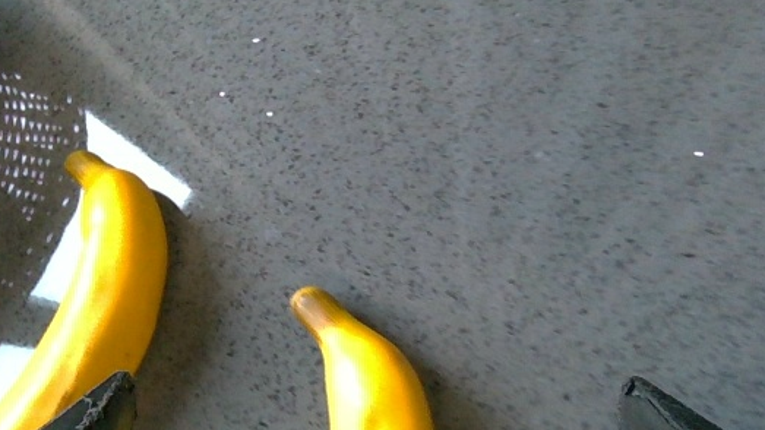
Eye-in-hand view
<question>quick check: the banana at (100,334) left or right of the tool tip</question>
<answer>Should be left.</answer>
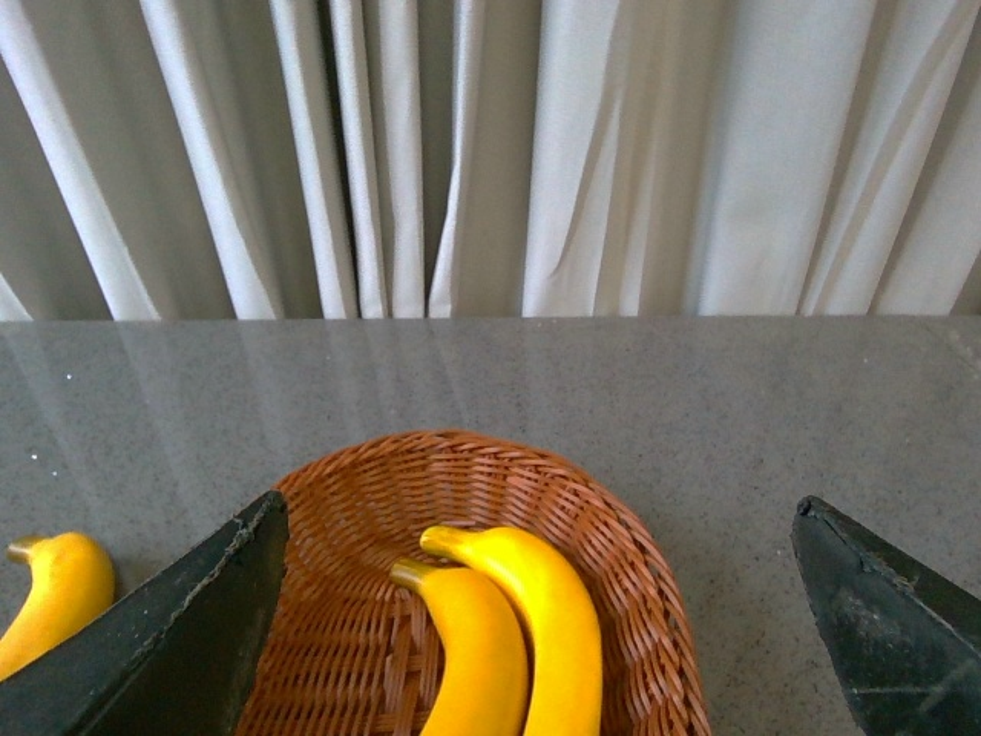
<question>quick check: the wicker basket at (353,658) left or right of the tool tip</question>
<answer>Should be left.</answer>
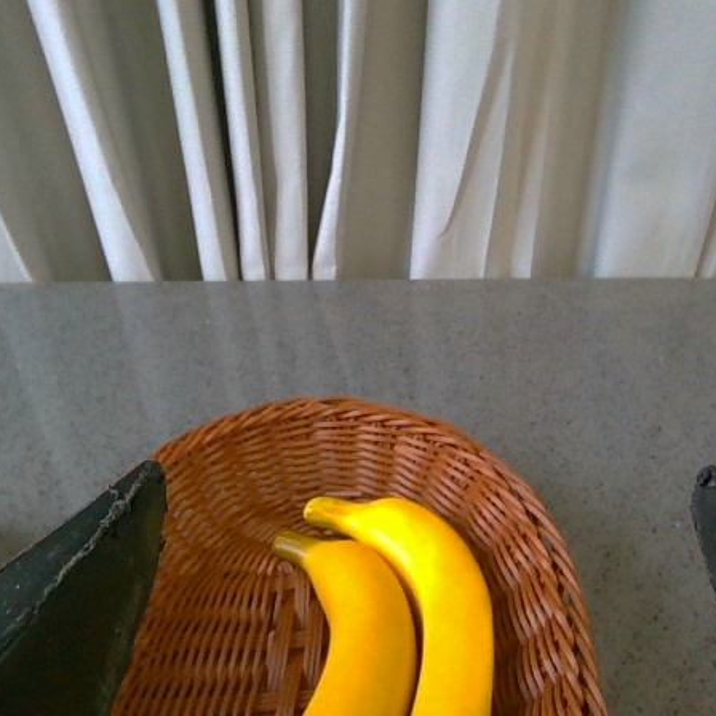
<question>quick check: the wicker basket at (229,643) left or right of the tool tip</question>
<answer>Should be left.</answer>
